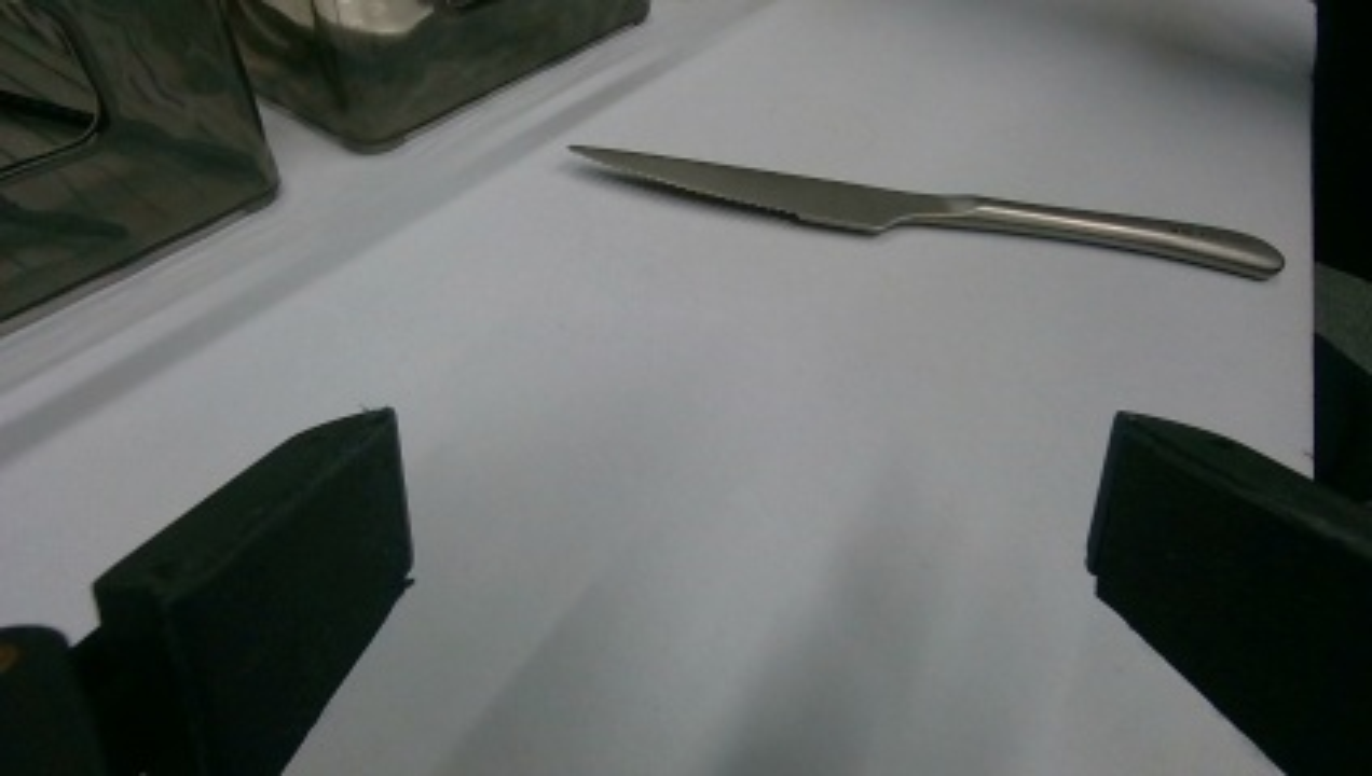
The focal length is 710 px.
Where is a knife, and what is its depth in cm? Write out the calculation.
Pixel: (846, 205)
Endpoints: (638, 177), (1283, 260)
Apparent span = √((1283 - 638)² + (260 - 177)²) = 650 px
True span ≈ 21.0 cm
Depth = focal length · true span / apparent span = 710 · 21.0 / 650 = 22.9 cm
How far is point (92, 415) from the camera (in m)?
0.142
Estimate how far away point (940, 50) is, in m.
0.313
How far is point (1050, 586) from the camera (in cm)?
14.8
